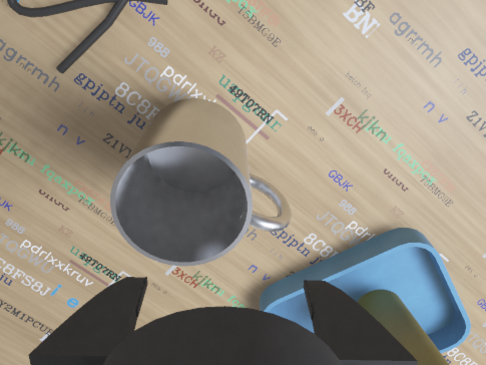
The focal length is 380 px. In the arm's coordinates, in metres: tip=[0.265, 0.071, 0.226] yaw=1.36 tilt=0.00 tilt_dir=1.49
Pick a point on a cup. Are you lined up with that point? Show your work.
Cup: pixel (421, 347)
Spot straight below the gripper: (228, 146)
Gap right in the picture ≈ 0.154 m
Gap up in the picture ≈ -0.137 m
Picture right, in the arm's axes = (cos(yaw), sin(yaw)) = (cos(1.36), sin(1.36)) = (0.209, 0.978)
Picture up, in the arm's axes = (-sin(yaw), cos(yaw)) = (-0.978, 0.209)
Move = gap right · picture right + gap up · picture up = 0.154 · (0.209, 0.978) + (-0.137) · (-0.978, 0.209) = (0.166, 0.122) m
Goal = tip + move = (0.265, 0.071) + (0.166, 0.122) = (0.431, 0.193) m
Length of the move = √(0.166² + 0.122²) = 0.206 m
Lined up (within 0.02 m)? 0.206 ≥ 0.02, so no
